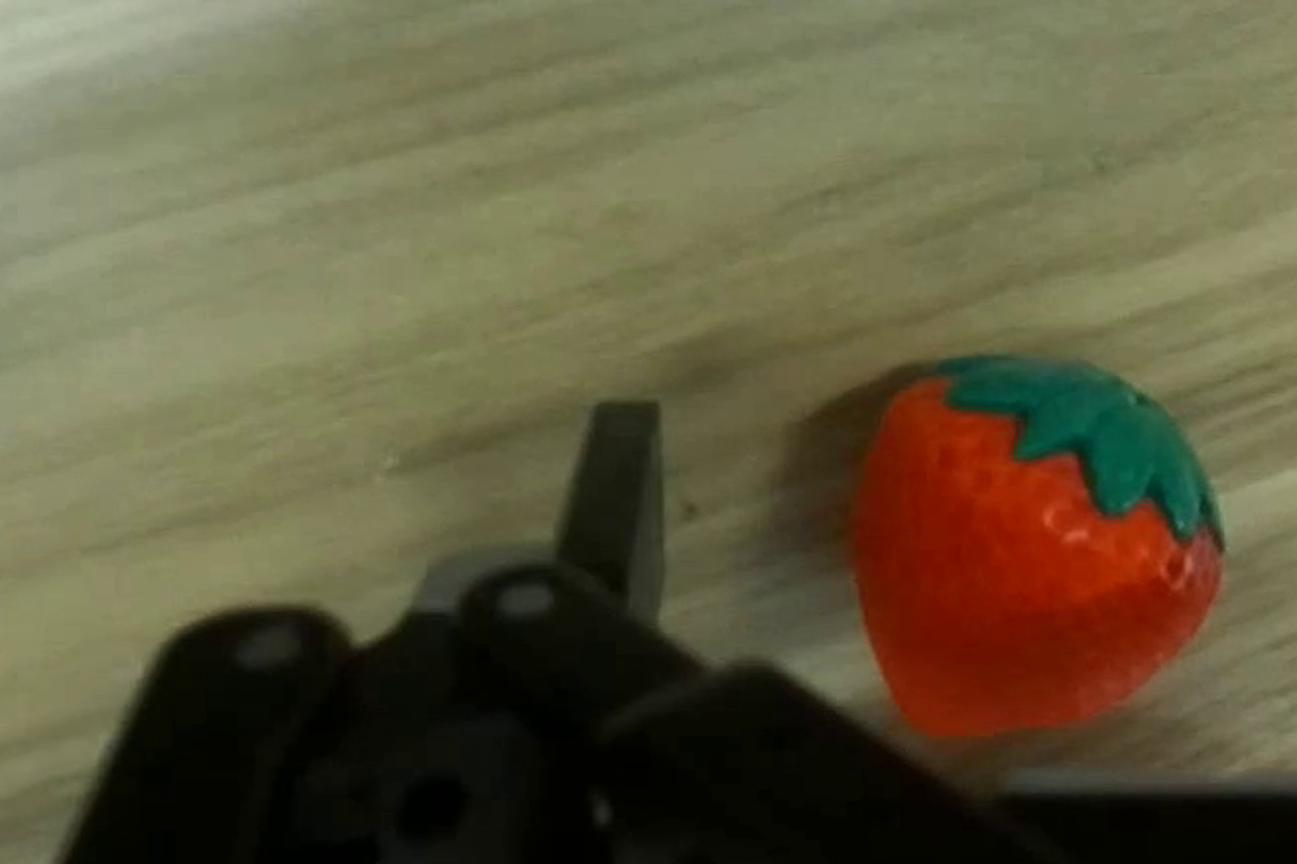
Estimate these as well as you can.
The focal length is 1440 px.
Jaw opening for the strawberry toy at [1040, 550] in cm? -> 4.4 centimeters
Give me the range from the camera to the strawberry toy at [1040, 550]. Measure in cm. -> 16.4 centimeters
